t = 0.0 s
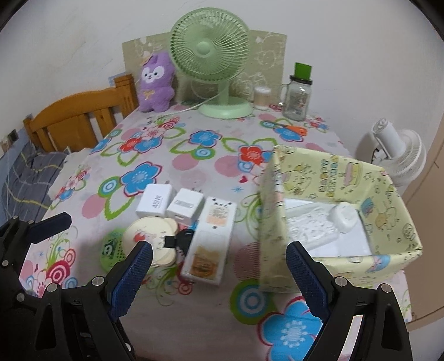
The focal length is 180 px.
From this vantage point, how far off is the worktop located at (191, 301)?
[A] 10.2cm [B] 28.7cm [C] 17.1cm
C
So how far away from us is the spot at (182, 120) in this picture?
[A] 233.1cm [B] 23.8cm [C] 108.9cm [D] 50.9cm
D
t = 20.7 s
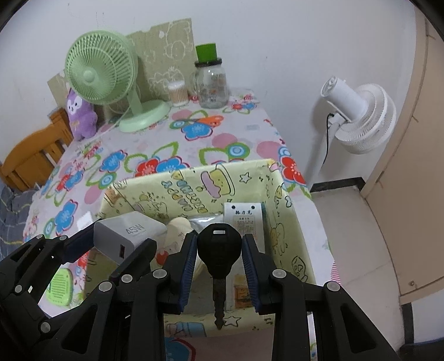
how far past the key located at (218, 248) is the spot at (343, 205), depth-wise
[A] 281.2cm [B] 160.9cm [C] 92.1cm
C
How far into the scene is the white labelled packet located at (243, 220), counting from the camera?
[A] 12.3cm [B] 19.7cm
B
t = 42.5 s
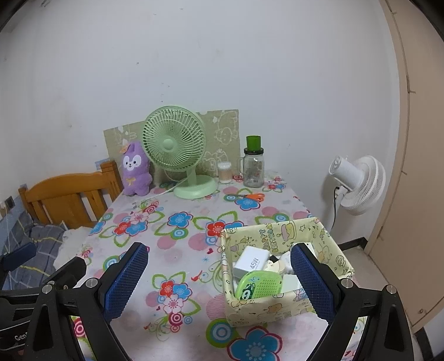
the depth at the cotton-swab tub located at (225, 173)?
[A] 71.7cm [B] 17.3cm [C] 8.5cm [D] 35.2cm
A
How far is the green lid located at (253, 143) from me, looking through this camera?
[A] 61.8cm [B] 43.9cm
A
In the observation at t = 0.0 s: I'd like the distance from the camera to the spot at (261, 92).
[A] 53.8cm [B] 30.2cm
A
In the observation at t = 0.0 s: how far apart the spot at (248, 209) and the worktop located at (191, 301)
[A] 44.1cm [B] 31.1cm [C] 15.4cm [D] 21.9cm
C
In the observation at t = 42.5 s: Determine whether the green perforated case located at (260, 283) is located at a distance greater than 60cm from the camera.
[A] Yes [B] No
B
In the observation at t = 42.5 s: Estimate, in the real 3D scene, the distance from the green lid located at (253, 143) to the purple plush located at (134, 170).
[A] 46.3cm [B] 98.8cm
A
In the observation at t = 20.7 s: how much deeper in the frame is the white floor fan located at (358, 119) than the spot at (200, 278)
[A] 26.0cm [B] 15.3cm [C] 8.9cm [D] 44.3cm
A
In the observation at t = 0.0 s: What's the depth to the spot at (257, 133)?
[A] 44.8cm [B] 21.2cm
A
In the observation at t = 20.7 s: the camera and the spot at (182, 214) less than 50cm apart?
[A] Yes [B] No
A
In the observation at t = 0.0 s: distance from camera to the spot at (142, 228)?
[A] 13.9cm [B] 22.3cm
B
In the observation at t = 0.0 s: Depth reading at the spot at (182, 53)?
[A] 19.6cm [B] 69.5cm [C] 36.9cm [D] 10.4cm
C
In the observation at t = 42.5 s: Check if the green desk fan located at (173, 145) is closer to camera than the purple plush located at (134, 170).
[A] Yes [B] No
A
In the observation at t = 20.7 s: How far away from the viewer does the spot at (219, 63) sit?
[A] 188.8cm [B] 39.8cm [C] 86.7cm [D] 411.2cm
B
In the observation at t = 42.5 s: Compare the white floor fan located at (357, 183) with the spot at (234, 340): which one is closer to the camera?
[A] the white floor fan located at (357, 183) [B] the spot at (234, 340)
B
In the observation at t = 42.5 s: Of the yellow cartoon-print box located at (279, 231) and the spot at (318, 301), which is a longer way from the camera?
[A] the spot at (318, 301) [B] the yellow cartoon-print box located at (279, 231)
B
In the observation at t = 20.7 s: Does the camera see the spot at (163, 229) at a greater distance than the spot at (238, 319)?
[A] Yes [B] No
A
